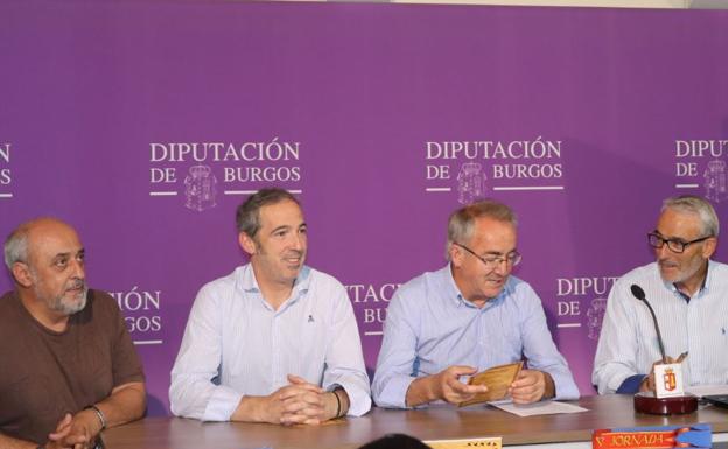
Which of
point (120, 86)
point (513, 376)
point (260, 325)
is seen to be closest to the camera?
point (513, 376)

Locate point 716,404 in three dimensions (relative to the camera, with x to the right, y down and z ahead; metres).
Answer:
(1.11, 0.56, 3.21)

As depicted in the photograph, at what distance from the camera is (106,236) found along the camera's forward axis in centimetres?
447

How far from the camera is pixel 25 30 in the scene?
4.44 m

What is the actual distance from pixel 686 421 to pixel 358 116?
2237 millimetres

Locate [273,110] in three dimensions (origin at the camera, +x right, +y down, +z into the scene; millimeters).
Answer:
(-409, -518, 4629)

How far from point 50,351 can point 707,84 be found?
10.8ft

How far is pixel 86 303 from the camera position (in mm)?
3770

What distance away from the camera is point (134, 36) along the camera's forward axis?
178 inches

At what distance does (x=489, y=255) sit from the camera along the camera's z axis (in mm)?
3736

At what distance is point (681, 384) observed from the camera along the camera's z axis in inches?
124

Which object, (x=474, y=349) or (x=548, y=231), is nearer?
(x=474, y=349)

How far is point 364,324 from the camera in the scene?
4.73 meters

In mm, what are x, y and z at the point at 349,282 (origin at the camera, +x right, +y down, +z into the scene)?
(-67, 266, 4672)

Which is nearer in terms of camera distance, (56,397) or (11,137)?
(56,397)

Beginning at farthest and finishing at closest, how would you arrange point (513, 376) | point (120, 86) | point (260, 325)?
1. point (120, 86)
2. point (260, 325)
3. point (513, 376)

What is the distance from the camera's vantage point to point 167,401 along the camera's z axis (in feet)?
15.0

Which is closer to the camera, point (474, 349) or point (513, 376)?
point (513, 376)

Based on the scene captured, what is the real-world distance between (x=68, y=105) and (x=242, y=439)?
2.17m

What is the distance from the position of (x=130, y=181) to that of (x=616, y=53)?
236cm

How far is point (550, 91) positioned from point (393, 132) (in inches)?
31.0

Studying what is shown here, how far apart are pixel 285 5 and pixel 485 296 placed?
171 cm

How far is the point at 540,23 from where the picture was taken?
4867 millimetres
